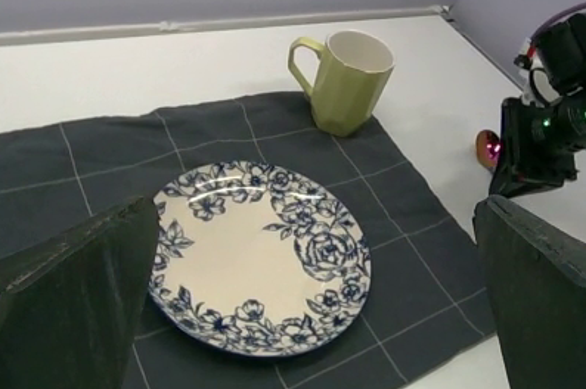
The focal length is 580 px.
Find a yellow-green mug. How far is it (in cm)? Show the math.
Position in the image: (356, 64)
Opposite edges: (308, 94), (390, 53)
Span in the image = sqrt((390 - 308)^2 + (94 - 53)^2) = 92 px
Real span: about 10.7 cm
Distance from the camera = focal length * real span / span in the image = 580 * 10.7 / 92 = 67.5 cm
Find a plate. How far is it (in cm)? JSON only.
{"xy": [262, 271], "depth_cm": 52.4}
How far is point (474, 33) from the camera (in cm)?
106.3
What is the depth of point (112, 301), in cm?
12.1
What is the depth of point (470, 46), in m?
0.982
